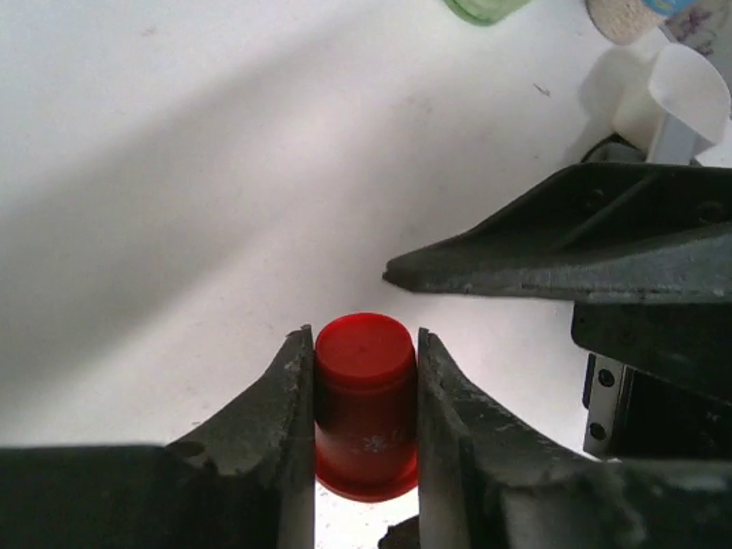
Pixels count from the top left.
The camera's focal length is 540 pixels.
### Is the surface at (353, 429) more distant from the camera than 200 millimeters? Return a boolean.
False

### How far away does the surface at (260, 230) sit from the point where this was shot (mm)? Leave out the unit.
292

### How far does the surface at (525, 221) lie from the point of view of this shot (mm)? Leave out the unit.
148

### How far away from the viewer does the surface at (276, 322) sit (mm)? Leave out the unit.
284

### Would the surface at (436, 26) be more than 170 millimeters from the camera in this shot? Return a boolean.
True

